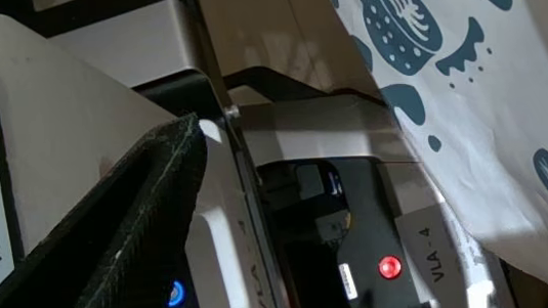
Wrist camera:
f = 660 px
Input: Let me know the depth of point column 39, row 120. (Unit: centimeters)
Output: 21.4 cm
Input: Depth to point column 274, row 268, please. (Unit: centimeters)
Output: 42.3 cm
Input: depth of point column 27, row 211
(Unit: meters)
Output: 0.192 m
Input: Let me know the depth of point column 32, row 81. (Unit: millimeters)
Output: 218 mm
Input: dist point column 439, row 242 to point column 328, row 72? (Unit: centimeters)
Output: 44.9 cm
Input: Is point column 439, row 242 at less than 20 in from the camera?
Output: no
